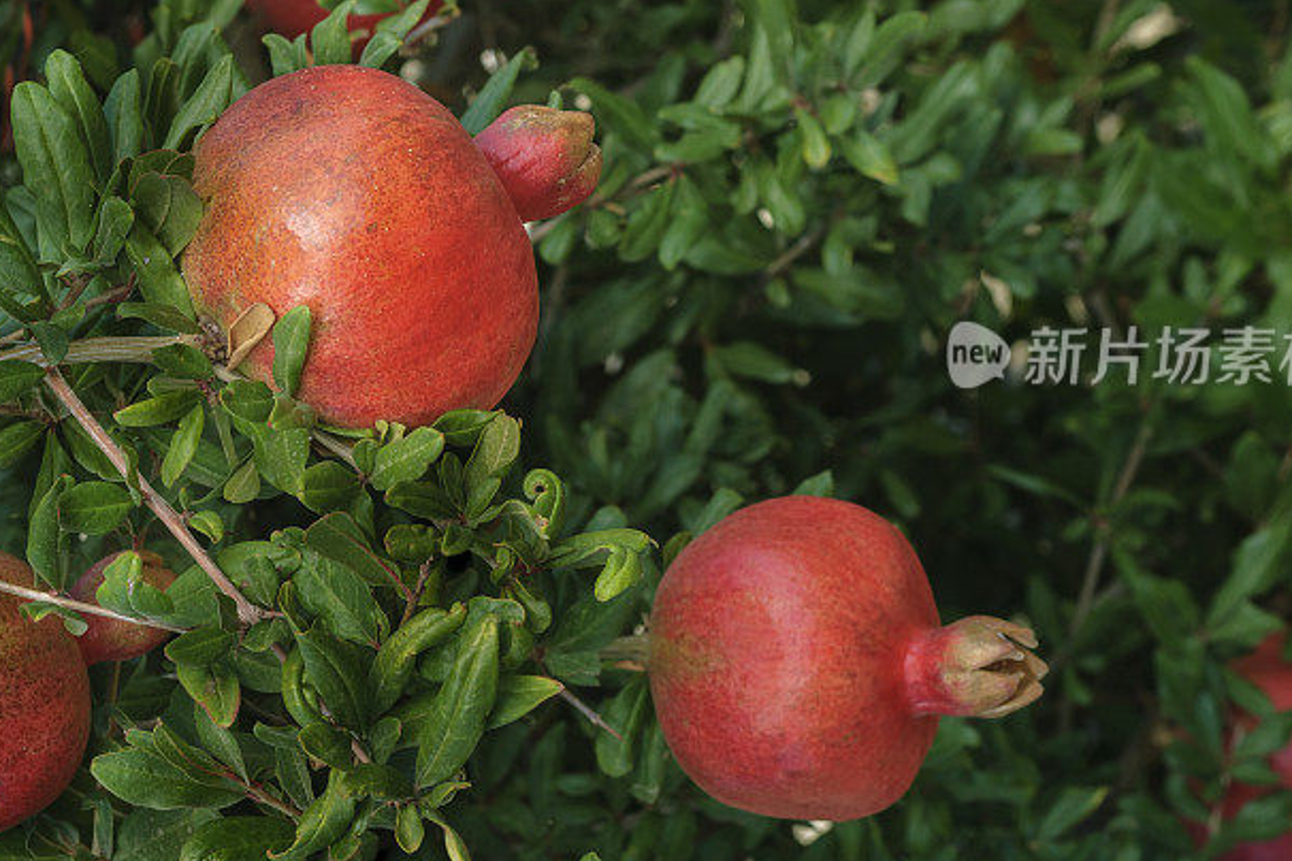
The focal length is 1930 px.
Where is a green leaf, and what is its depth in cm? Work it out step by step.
Position in the image: (54, 171)
Edges: (30, 82), (73, 258)
Size in pixels = √((73 - 30)² + (258 - 82)²) = 181 px
True size ≈ 4.7 cm
Depth = focal length · true size / size in pixels = 1930 · 4.7 / 181 = 50.1 cm
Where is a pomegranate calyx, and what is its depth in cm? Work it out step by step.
Position in the image: (973, 668)
Edges: (905, 676), (1043, 661)
Size in pixels = √((1043 - 905)² + (676 - 661)²) = 139 px
True size ≈ 4.1 cm
Depth = focal length · true size / size in pixels = 1930 · 4.1 / 139 = 56.9 cm
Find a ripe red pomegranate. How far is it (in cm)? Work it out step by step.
Position in the image: (819, 659)
Edges: (653, 642), (1037, 689)
Size in pixels = √((1037 - 653)² + (689 - 642)²) = 387 px
True size ≈ 11.3 cm
Depth = focal length · true size / size in pixels = 1930 · 11.3 / 387 = 56.4 cm
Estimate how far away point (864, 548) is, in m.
0.568
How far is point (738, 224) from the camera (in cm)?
74.4
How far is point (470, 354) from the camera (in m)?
0.498
